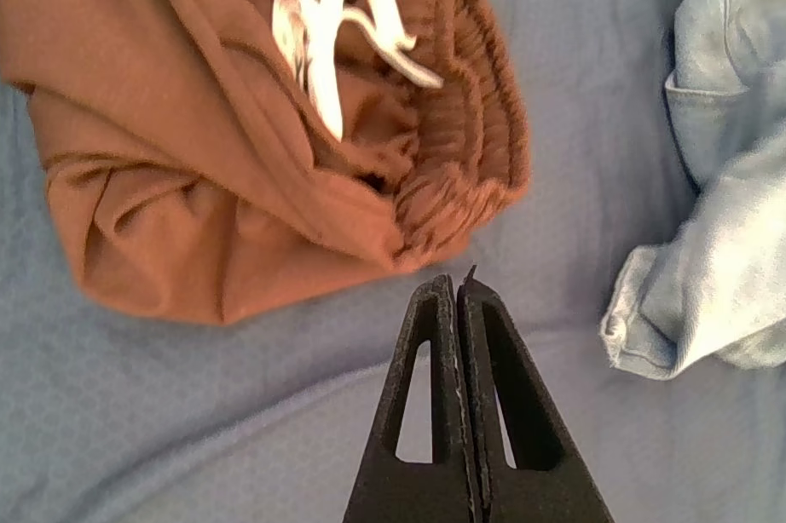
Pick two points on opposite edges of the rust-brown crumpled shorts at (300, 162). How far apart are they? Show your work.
True span ≈ 21.4 cm
Opposite edges: (41, 162), (529, 162)
Span in the image = 529 - 41 = 488 px
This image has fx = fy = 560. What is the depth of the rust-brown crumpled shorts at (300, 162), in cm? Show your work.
Distance from the camera = focal length * true span / span in the image = 560 * 21.4 / 488 = 24.6 cm
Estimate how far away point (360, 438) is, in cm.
30.4
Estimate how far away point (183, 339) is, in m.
0.270
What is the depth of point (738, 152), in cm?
34.4
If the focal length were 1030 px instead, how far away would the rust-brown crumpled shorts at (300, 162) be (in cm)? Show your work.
Distance from the camera = focal length * true span / span in the image = 1030 * 21.4 / 488 = 45.2 cm
